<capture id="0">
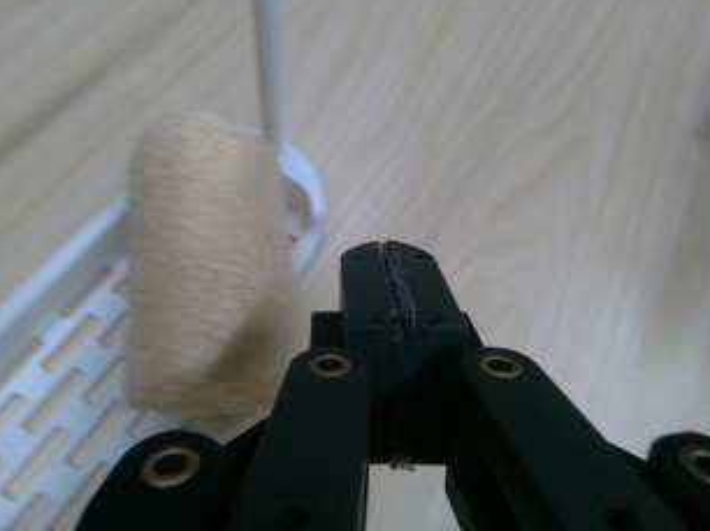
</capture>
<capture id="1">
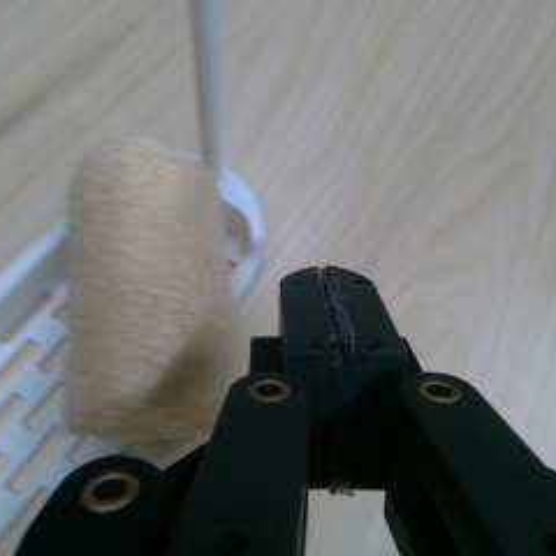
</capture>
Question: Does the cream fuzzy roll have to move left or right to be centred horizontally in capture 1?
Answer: Right

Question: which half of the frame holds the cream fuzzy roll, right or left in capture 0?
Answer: Left

